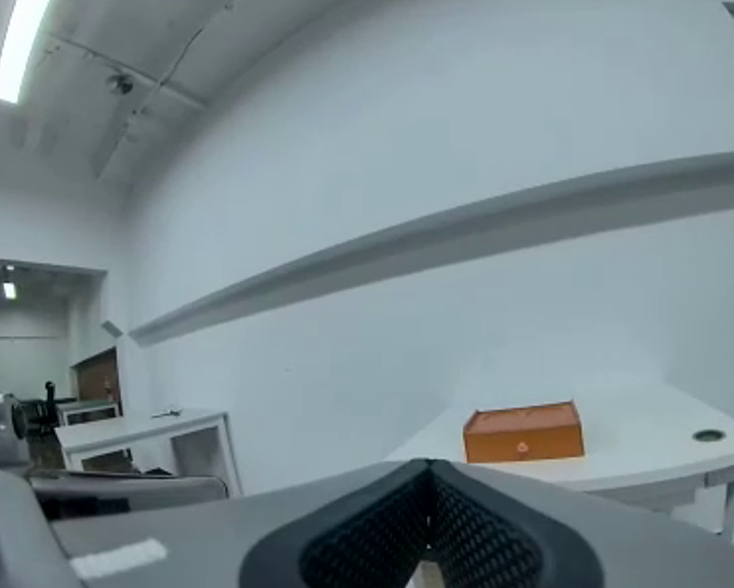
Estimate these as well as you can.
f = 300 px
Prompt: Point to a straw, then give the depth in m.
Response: not in view

Prompt: Give the pixel coordinates of an orange box.
Response: <523, 430>

